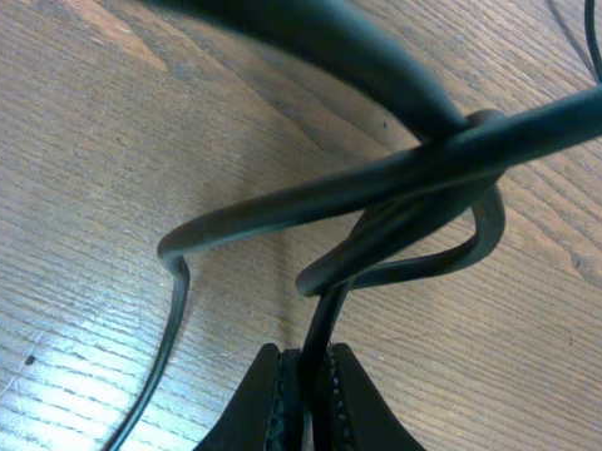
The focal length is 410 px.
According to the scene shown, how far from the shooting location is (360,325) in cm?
19.6

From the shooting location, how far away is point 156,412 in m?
0.171

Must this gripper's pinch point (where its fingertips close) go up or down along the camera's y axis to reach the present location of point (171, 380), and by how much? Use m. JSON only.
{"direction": "down", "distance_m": 0.032}

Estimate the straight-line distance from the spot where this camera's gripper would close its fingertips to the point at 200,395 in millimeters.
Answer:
100

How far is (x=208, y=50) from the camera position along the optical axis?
19.0cm

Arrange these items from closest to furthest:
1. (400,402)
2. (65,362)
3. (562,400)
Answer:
(65,362), (400,402), (562,400)

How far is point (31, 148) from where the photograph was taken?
0.169 metres

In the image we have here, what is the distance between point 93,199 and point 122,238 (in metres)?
0.020

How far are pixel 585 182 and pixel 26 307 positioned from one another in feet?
0.967

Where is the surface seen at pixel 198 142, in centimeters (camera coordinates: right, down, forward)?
(-4.6, -3.8, 18.5)

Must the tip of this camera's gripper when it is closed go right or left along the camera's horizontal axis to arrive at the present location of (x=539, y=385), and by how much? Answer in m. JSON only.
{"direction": "right", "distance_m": 0.130}

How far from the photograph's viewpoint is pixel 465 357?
209mm

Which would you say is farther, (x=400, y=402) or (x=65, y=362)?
(x=400, y=402)

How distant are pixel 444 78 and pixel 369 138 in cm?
5.9

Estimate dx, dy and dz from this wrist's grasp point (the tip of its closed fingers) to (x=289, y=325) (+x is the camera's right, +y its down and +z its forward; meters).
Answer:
(-0.006, 0.012, 0.093)

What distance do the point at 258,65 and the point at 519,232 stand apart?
6.51 inches

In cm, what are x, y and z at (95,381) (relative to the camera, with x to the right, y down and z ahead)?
(-8.4, 6.4, 16.7)

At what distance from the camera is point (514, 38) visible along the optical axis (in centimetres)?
23.5

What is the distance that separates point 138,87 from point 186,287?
9.1 centimetres

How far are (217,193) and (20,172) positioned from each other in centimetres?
8.0

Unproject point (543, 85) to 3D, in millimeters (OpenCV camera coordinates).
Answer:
(143, -83, 237)

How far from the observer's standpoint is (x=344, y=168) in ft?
0.663

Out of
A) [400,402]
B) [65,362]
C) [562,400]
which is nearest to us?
[65,362]

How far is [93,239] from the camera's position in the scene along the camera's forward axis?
6.74 inches

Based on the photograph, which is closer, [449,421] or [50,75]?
[50,75]

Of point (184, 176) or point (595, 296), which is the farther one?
point (595, 296)

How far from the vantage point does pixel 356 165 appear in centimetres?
20.4
